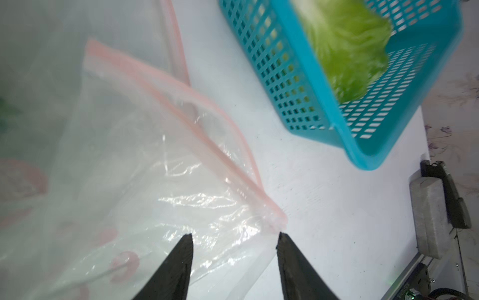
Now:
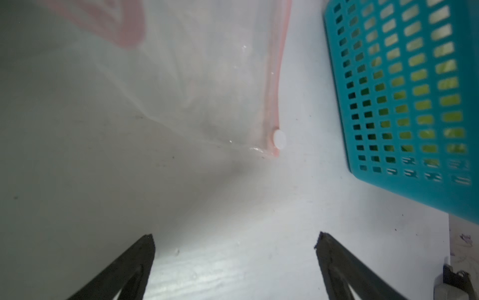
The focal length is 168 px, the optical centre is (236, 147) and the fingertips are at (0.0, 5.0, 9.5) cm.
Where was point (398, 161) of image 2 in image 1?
[311, 120]
